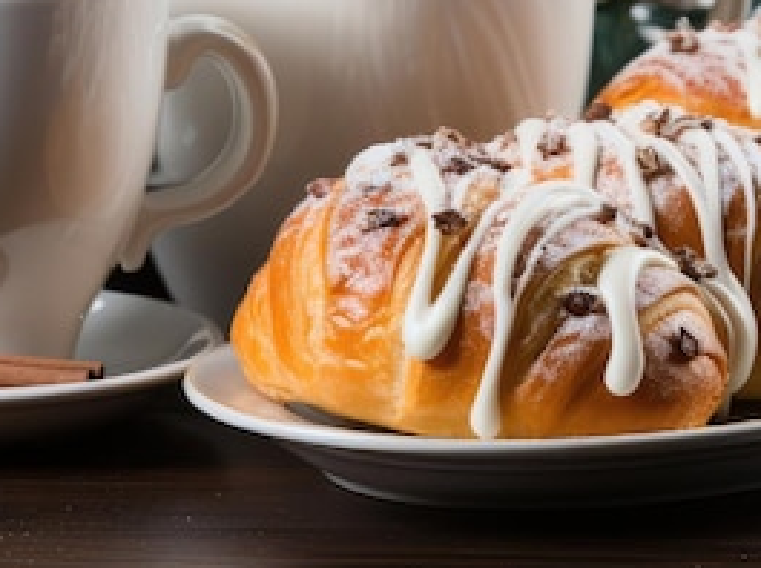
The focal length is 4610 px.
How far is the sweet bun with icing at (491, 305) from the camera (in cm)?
88.2
